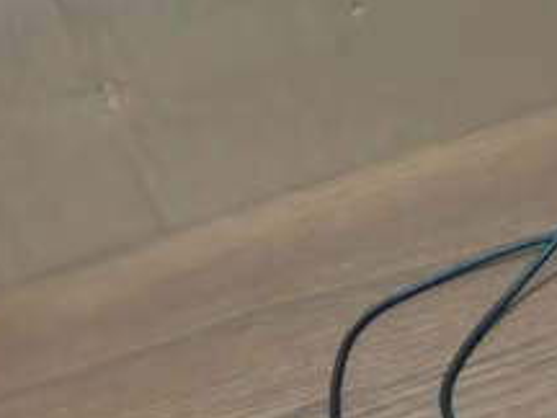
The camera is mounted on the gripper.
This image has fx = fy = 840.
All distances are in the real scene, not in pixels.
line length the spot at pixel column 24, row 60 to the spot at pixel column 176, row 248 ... 180 millimetres
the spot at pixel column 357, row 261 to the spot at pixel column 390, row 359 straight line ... 108 millimetres
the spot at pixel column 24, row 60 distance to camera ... 621 millimetres
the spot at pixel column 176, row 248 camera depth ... 641 millimetres
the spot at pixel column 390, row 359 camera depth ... 425 millimetres
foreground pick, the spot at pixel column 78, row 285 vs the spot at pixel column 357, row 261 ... the spot at pixel column 357, row 261
